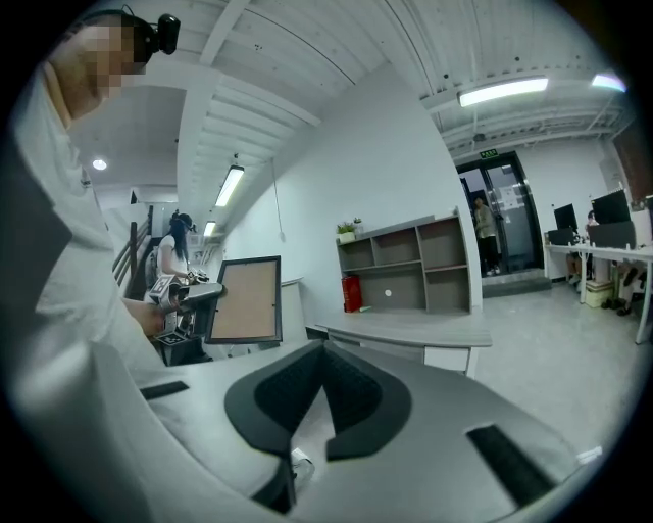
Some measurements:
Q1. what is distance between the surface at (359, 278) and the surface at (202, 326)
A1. About 111 centimetres

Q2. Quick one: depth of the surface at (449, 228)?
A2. About 76 centimetres

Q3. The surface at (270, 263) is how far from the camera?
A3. About 37 centimetres

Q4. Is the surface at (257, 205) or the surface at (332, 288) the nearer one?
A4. The surface at (332, 288)

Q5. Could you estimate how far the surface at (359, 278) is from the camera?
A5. About 124 centimetres

